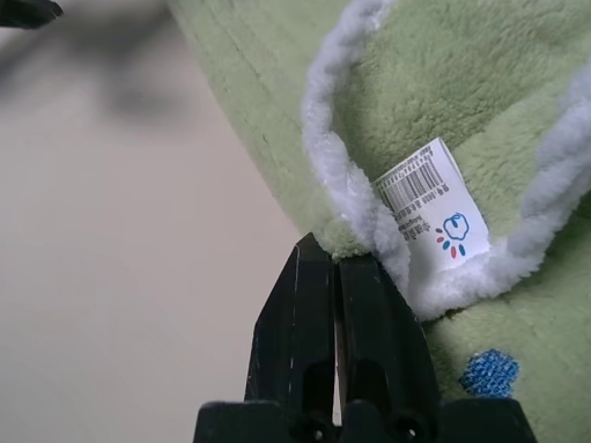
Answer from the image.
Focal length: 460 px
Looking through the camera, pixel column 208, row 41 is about 24 centimetres away.
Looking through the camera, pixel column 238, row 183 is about 20 centimetres away.
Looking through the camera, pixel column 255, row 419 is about 6 centimetres away.
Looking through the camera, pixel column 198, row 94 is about 24 centimetres away.
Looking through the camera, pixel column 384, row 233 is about 11 centimetres away.
